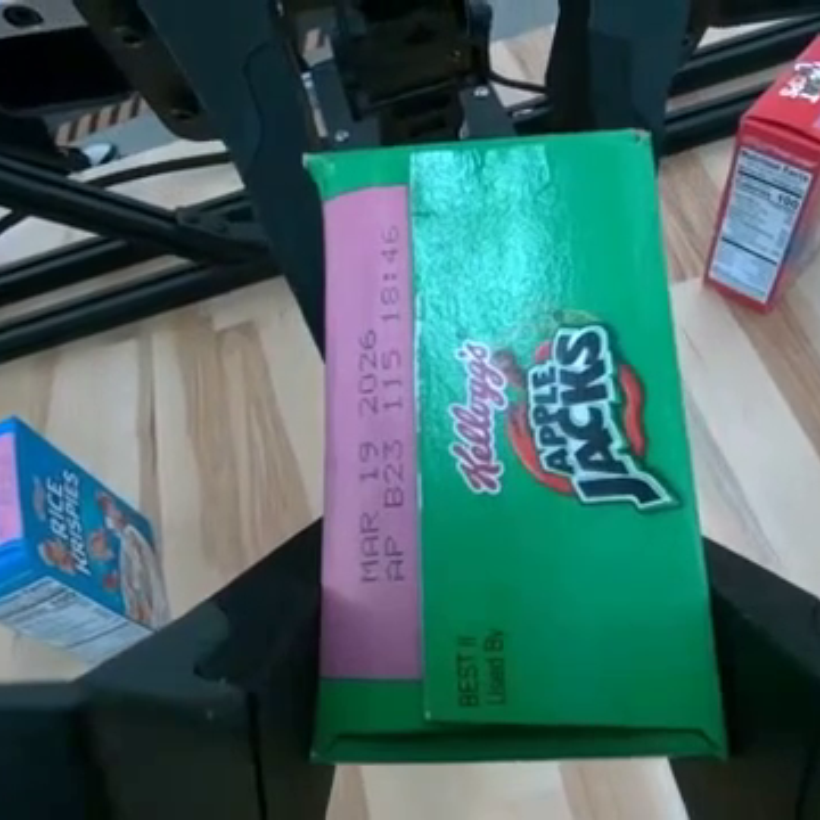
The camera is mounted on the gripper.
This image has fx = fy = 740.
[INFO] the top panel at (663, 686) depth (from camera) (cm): 7.3
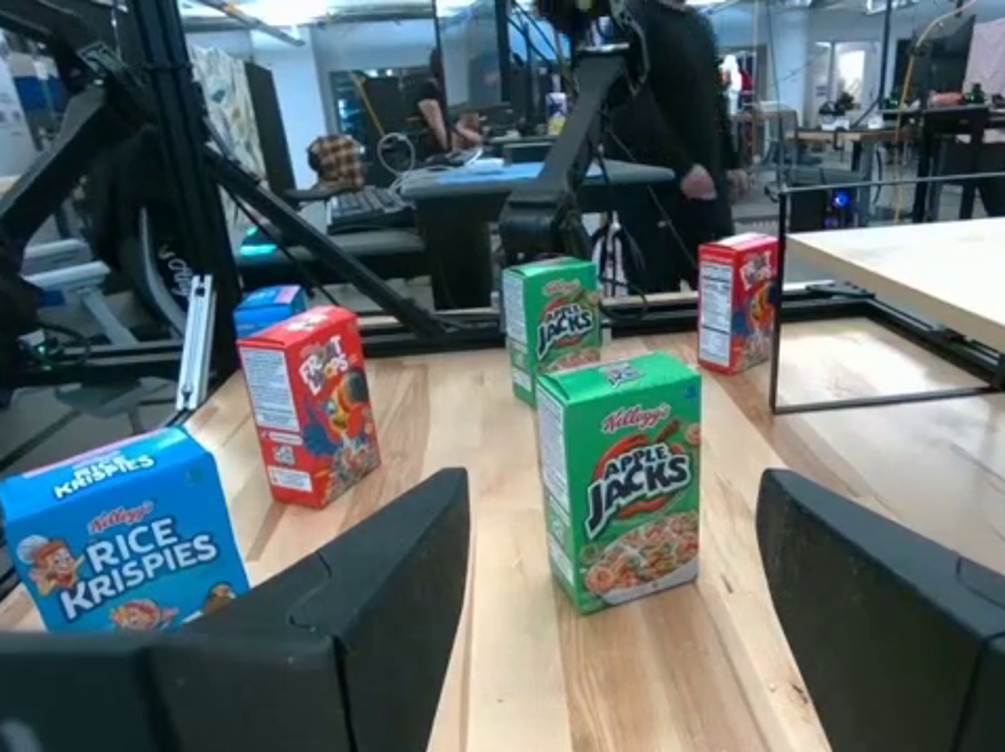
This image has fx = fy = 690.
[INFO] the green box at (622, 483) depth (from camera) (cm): 33.2
